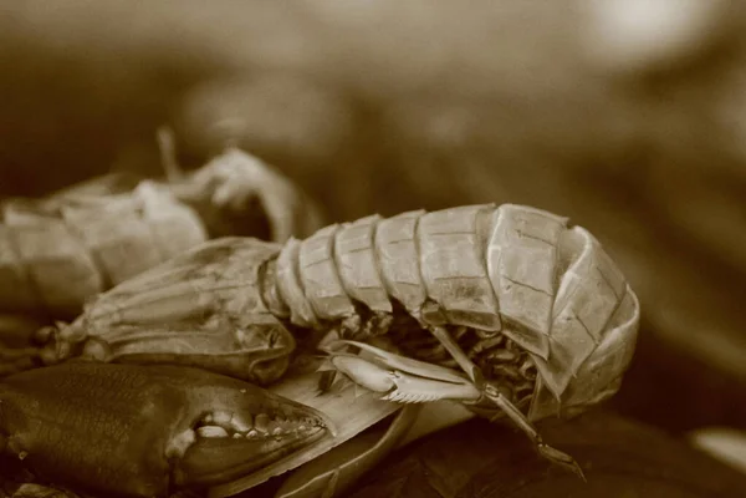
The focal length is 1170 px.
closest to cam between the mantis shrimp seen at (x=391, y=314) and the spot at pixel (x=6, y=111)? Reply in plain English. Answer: The mantis shrimp seen at (x=391, y=314), by the look of it.
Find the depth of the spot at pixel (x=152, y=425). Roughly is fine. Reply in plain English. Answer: I'd estimate 21 cm.
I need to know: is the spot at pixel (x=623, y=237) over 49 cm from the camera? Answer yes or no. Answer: No.
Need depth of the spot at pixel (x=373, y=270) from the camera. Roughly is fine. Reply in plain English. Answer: Around 23 cm.
